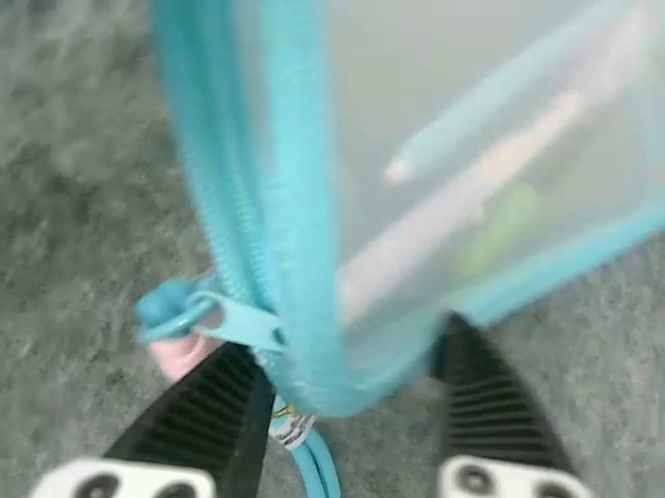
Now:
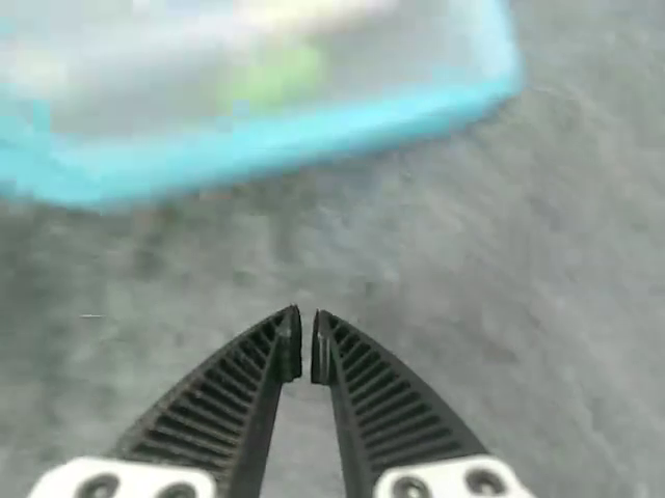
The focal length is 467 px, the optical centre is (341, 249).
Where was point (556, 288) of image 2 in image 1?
[642, 357]
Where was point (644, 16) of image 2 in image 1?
out of view
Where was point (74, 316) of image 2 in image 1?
[182, 245]
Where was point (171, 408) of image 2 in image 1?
on the gripper
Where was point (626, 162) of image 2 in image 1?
out of view
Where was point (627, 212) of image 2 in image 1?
out of view
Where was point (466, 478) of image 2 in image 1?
on the gripper
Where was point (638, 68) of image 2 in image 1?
out of view
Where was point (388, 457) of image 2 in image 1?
on the gripper
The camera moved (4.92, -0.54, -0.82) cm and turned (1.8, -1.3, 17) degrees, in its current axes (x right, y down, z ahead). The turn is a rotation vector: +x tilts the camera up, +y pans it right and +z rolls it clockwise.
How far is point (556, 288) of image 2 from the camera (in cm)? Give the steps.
Same point in image 1: (642, 357)
Lens distortion: small
Corrected for the turn = (642, 357) rotated by (-1.8, 1.3, -17) degrees = (680, 278)
Parallax in x = 680 - 556 = 124 px
Pixels from centre = 680 - 341 = 339 px
Depth = (focal length × move right - pixels from centre × move ahead) / parallax = (467 × 4.92 - 339 × (-0.82)) / 124 = (2297.64 - (-277.98)) / 124 = 2575.62 / 124 = 20.8 cm
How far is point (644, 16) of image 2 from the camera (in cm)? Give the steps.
Same point in image 1: out of view, so can't triangulate
Depth by eye ≈ 24.5 cm
